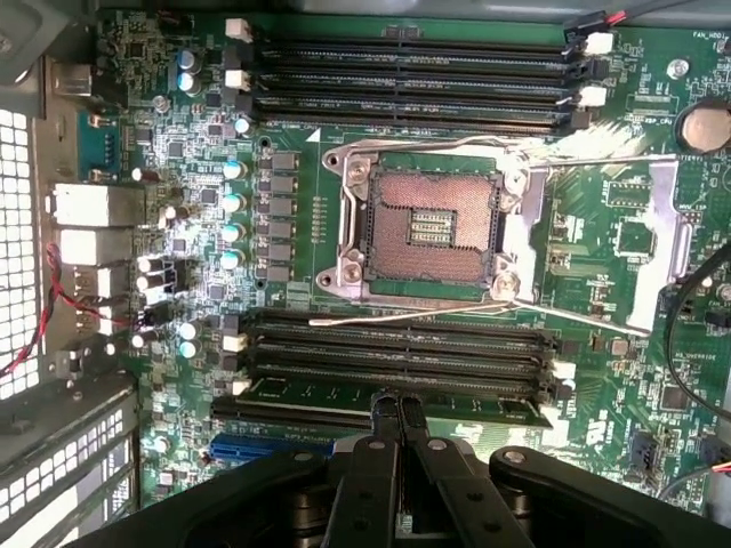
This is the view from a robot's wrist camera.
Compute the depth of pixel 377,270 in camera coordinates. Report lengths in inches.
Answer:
8.2
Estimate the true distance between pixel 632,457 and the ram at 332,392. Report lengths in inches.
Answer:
5.8
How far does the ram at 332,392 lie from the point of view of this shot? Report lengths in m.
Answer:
0.205
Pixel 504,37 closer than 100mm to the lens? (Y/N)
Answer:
N.
